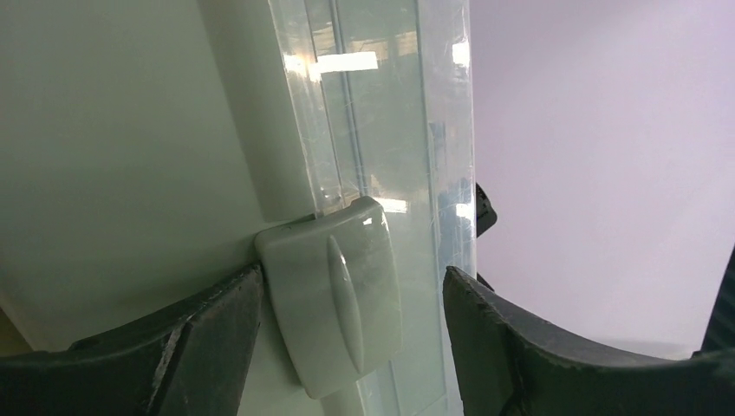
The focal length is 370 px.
As for the point at column 38, row 28 and the point at column 698, row 282, the farther away is the point at column 698, row 282.
Straight-line distance, the point at column 317, row 305 to the point at column 4, row 149: 0.104 m.
The range from the camera to the point at column 4, row 149 is 0.097 m.
The point at column 576, row 251 and the point at column 671, row 22 are 0.409 m apart.
Taking depth into account, the point at column 38, row 28 and the point at column 698, row 282 are 1.080 m apart.
Along the camera's viewing axis, the point at column 317, row 305 is 0.146 m out.
